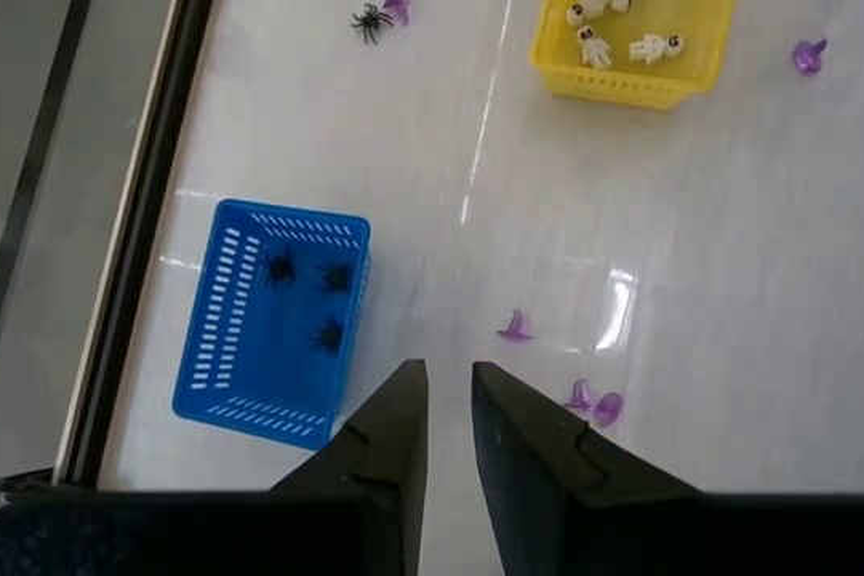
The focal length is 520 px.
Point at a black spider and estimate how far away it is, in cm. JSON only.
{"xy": [322, 341], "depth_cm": 38.9}
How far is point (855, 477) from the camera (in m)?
0.32
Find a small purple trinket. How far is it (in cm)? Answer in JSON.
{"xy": [808, 50], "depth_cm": 35.1}
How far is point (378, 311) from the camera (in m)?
0.39
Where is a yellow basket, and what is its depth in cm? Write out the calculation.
Pixel: (656, 87)
Edge pixels: (532, 55), (722, 55)
Apparent size = 722 - 532 = 190 px
True size ≈ 11.2 cm
Depth = focal length * true size / apparent size = 520 * 11.2 / 190 = 30.7 cm
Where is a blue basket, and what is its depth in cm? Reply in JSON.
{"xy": [261, 373], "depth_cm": 39.4}
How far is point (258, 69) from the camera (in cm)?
43.4
